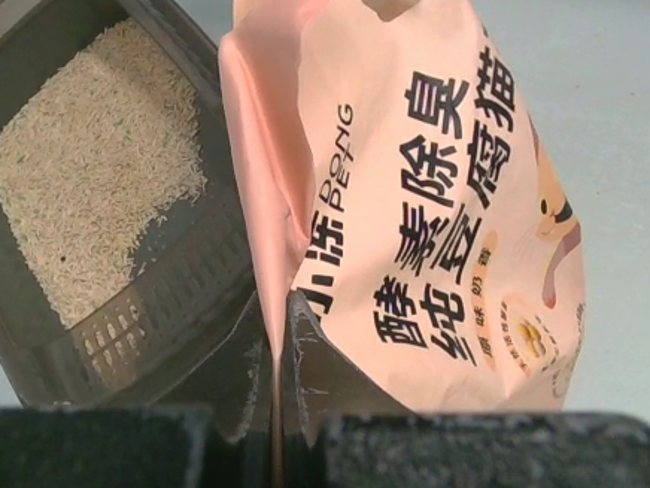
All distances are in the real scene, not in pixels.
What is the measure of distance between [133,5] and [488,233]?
326 millimetres

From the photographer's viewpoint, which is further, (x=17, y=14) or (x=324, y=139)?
(x=17, y=14)

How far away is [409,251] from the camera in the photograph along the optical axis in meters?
0.187

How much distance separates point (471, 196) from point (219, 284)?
0.193m

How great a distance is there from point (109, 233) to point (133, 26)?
7.92 inches

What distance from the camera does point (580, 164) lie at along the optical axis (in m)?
0.390

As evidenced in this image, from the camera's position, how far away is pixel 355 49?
17.5cm

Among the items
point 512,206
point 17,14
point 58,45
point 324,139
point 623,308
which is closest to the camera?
point 324,139

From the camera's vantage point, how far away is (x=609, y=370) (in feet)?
1.171

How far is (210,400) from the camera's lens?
0.260ft

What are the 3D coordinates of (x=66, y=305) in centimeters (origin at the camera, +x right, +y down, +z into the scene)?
(-21.6, 5.1, 47.3)

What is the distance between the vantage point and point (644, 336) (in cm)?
35.6

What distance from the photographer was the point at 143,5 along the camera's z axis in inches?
16.69

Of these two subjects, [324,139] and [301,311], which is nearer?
[301,311]

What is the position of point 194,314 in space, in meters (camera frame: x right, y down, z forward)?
(-0.082, 0.043, 0.360)

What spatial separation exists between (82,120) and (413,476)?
0.552 m

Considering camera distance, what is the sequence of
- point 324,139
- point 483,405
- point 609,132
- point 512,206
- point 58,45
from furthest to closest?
point 58,45 > point 609,132 > point 512,206 > point 483,405 > point 324,139

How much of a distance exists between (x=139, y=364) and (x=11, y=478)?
354 millimetres

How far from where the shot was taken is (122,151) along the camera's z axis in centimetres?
49.6

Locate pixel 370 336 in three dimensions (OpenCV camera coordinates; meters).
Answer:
(0.013, 0.027, 0.173)

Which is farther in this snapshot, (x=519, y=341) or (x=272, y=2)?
(x=519, y=341)

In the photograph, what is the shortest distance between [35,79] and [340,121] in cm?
48.2

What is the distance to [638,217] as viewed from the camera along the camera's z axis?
0.373 metres
